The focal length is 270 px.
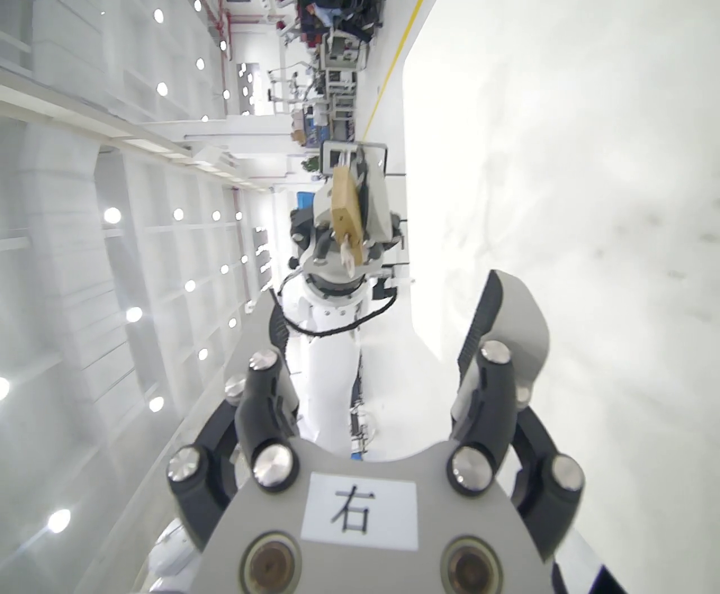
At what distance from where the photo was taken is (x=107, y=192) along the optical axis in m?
2.831

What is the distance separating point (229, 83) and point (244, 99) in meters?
0.404

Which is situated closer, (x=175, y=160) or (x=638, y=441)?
(x=638, y=441)

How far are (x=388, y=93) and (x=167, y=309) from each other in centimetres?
402.4

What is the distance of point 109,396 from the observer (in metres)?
2.664

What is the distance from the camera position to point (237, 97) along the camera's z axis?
5204 mm

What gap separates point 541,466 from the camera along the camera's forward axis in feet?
0.233

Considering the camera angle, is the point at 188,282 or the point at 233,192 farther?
the point at 233,192

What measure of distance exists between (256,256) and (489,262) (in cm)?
600.1

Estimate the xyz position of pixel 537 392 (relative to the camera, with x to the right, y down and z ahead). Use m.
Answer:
(0.164, 0.101, 0.247)

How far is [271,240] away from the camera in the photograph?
18.834ft

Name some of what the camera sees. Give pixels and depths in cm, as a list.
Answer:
- pale key (349, 256): 15.0 cm
- padlock (345, 205): 13.5 cm

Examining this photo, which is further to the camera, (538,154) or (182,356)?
(182,356)

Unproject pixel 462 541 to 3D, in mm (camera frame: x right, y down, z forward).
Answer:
(18, 47, 47)

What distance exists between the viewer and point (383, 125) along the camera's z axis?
3.410 metres

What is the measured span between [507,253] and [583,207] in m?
0.092

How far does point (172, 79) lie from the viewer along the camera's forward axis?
12.135ft

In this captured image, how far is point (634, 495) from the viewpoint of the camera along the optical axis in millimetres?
155
